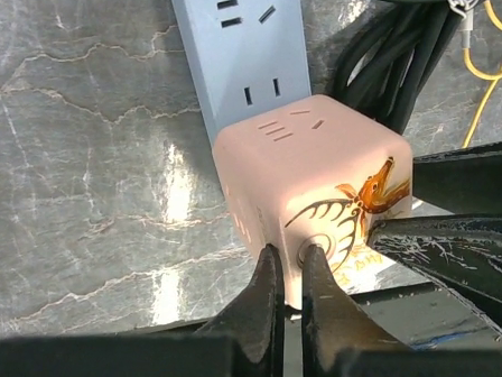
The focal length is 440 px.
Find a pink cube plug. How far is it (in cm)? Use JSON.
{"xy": [310, 173], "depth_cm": 13.8}
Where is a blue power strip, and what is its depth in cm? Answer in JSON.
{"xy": [249, 33], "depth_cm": 16.2}
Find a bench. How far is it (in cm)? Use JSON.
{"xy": [47, 156], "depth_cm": 17.4}
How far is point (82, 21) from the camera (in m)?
0.158
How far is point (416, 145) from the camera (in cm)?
27.2
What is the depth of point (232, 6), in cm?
15.4
